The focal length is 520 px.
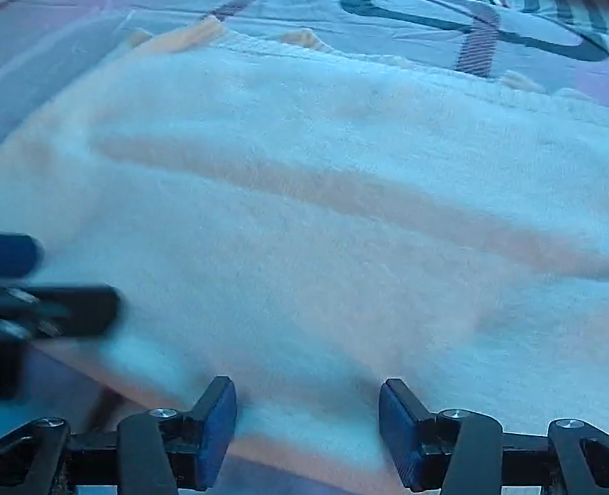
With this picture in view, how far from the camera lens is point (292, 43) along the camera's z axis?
0.36m

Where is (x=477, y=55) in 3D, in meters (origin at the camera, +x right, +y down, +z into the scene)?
(0.132, -0.148, 0.364)

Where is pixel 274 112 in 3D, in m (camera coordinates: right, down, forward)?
(-0.016, -0.073, 0.274)

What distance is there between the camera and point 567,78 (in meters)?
0.34

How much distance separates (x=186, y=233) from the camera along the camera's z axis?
0.21 metres

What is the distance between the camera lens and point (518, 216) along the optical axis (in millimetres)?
215

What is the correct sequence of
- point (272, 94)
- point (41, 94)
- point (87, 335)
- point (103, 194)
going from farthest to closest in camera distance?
point (41, 94) > point (272, 94) > point (103, 194) > point (87, 335)

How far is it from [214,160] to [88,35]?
0.945 feet

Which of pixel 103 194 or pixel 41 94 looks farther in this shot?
pixel 41 94

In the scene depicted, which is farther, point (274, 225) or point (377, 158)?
point (377, 158)

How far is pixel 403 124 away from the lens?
0.27 metres

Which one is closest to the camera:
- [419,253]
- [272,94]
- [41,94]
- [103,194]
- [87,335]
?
[87,335]

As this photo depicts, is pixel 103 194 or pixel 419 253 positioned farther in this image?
pixel 103 194

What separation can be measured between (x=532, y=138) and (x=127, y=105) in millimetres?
231

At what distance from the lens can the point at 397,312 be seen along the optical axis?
0.18m

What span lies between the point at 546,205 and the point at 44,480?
0.22 m

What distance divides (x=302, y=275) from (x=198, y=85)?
166 mm

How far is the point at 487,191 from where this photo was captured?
226 millimetres

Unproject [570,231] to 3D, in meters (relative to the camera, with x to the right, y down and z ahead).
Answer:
(0.117, -0.008, 0.208)

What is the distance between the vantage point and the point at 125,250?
20.8 centimetres

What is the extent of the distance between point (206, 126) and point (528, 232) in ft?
0.55

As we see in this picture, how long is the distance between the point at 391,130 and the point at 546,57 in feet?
0.67

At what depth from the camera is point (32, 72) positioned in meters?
0.38
